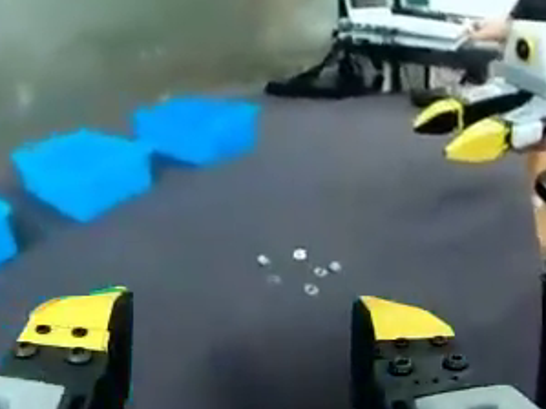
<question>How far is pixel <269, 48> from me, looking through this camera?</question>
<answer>Depth: 42.2 in.</answer>
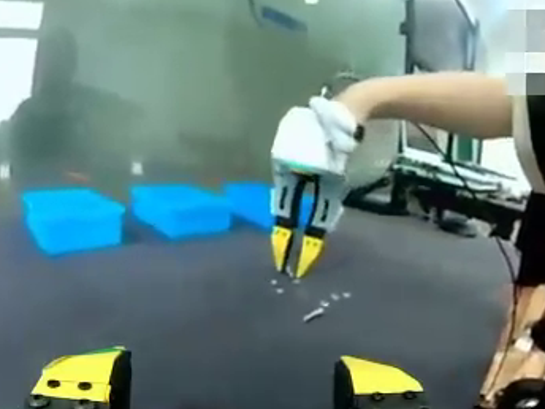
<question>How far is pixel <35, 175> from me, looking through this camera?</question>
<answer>Depth: 21.3 in.</answer>
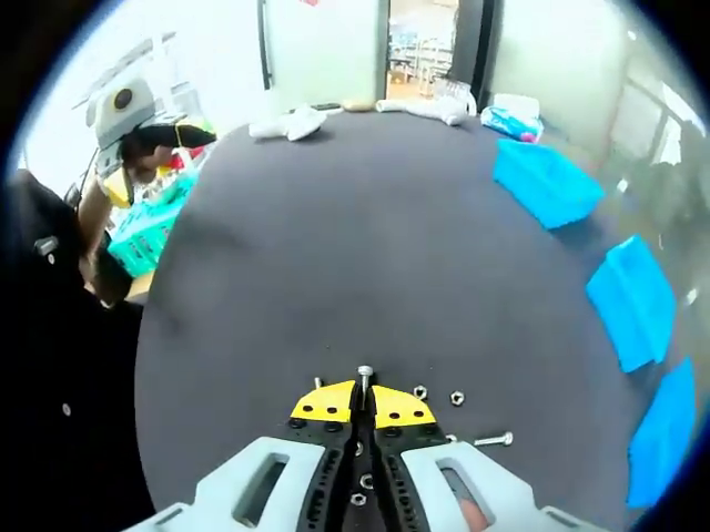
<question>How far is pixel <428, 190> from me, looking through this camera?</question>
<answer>Depth: 9.2 in.</answer>
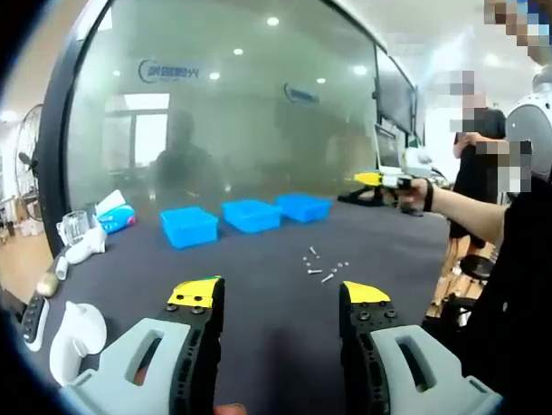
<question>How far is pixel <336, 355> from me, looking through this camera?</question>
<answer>Depth: 5.7 in.</answer>
